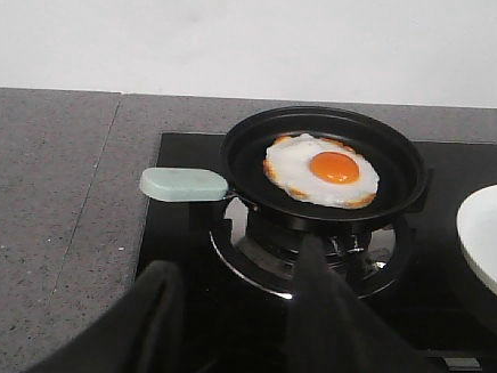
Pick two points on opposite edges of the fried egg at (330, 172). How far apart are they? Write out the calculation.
Real span ≈ 9.3 cm
Edge pixels: (265, 159), (377, 183)
Span in pixels = √((377 - 265)² + (183 - 159)²) = 115 px
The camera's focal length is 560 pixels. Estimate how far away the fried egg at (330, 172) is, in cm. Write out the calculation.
Distance from the camera = focal length × real span / span in pixels = 560 × 9.3 / 115 = 45.3 cm
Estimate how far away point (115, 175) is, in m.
0.565
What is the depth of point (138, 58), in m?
0.685
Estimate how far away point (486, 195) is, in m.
0.531
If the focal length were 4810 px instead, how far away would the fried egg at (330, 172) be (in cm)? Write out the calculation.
Distance from the camera = focal length × real span / span in pixels = 4810 × 9.3 / 115 = 389.0 cm
